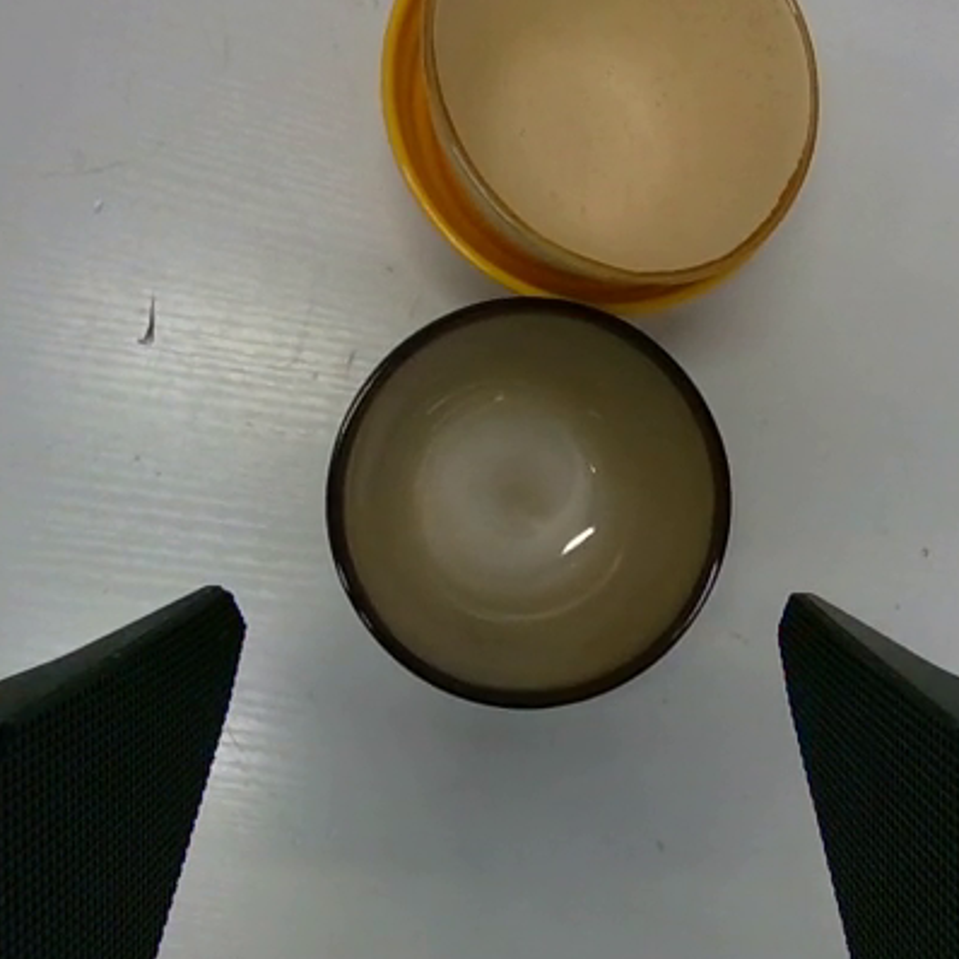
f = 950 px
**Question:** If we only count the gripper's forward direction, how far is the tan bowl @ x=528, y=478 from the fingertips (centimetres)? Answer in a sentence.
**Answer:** The axial distance from the jaws to the tan bowl @ x=528, y=478 is 11.9 cm.

